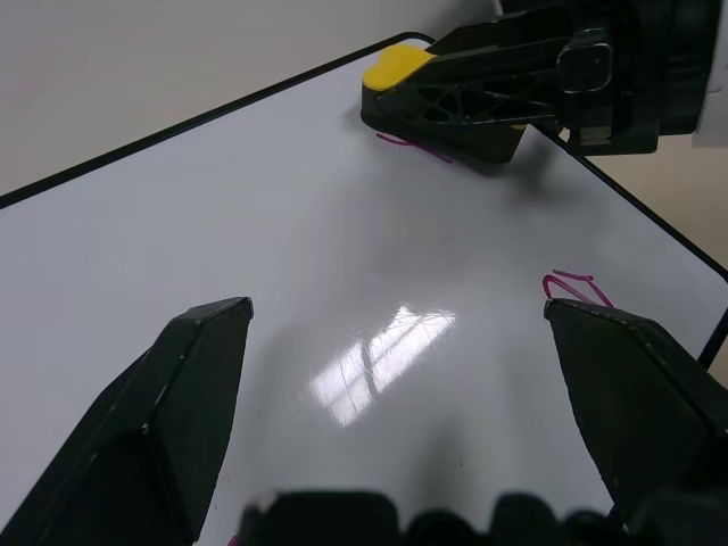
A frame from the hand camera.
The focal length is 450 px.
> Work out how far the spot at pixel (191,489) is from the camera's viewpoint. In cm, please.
The camera is 6.9 centimetres from the spot at pixel (191,489).
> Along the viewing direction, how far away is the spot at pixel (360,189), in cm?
Around 17.7 centimetres.
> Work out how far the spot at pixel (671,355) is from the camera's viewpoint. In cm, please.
Its depth is about 6.9 centimetres.
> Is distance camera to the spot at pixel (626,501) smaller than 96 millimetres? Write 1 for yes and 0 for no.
1
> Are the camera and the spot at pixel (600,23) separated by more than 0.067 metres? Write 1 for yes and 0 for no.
1
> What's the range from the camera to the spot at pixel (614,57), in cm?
About 12.9 centimetres from the camera.
